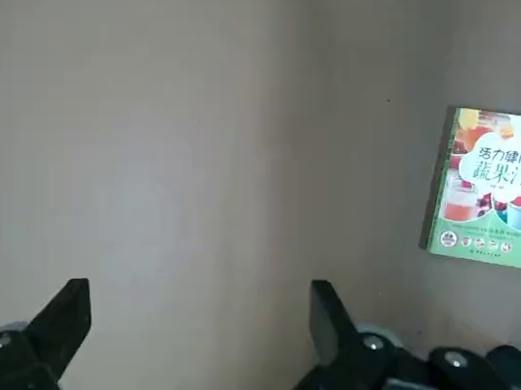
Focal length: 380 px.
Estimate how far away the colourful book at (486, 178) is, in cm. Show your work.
Actual span ≈ 24.0 cm
Edge pixels: (474, 259), (496, 112)
Span in the image = √((496 − 474)² + (259 − 112)²) = 149 px
Distance from the camera = focal length × actual span ÷ span in the image = 380 × 24.0 ÷ 149 = 61.2 cm
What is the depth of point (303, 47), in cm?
58.5
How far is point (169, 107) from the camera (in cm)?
59.6
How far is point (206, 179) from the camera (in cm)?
60.9
